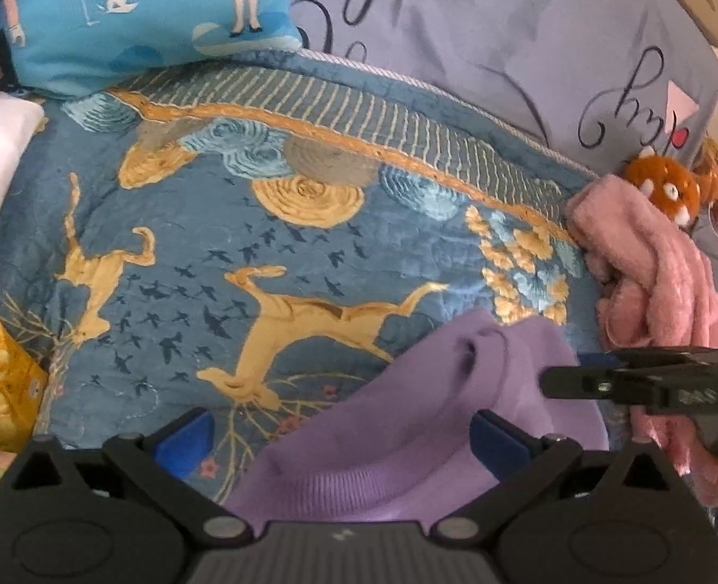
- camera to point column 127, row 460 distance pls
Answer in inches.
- approx. 2.9 inches
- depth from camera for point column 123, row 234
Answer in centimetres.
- approx. 25.9 centimetres
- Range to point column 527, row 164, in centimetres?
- approx. 56.1 centimetres
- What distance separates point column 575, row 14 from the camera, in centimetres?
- approx. 41.1 centimetres
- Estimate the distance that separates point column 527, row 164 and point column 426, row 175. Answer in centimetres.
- approx. 26.4 centimetres
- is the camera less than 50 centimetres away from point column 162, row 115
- yes
